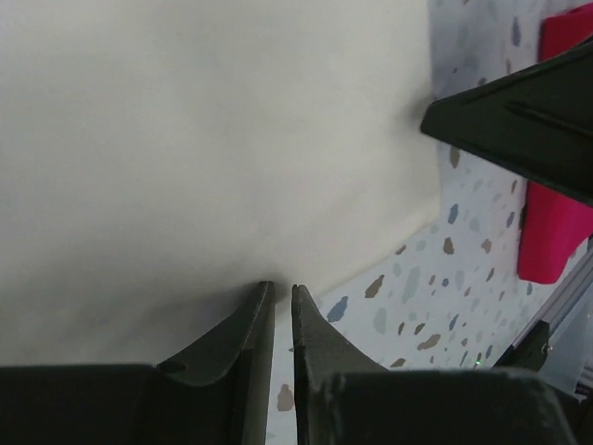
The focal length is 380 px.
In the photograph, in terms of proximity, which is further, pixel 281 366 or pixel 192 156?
pixel 281 366

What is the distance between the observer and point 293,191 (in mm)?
158

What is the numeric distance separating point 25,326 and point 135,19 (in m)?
0.099

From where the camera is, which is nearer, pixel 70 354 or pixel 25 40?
pixel 25 40

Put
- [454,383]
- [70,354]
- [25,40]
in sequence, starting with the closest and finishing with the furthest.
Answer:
[454,383], [25,40], [70,354]

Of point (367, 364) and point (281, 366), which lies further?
point (281, 366)

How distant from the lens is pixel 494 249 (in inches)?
13.25

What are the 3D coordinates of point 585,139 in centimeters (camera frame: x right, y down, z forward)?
(11.4, -3.3, 14.5)

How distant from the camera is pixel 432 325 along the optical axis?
303 millimetres

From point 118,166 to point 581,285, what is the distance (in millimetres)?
622

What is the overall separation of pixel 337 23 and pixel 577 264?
526 mm

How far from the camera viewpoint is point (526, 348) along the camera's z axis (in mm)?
424

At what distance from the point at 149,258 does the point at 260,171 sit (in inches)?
2.04

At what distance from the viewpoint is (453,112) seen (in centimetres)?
16.4

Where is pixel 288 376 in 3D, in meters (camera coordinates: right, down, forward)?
(-0.004, 0.089, 0.216)

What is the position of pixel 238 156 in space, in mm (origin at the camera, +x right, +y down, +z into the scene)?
(-21, -25, 140)

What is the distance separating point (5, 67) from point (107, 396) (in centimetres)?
10.4

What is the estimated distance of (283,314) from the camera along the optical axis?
0.638 feet

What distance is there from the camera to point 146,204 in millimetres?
126

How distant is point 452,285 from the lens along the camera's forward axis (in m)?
0.306

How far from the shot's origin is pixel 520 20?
0.889 ft

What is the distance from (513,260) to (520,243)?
0.062 ft

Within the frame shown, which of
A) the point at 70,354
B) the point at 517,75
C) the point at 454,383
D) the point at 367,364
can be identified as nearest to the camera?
the point at 454,383
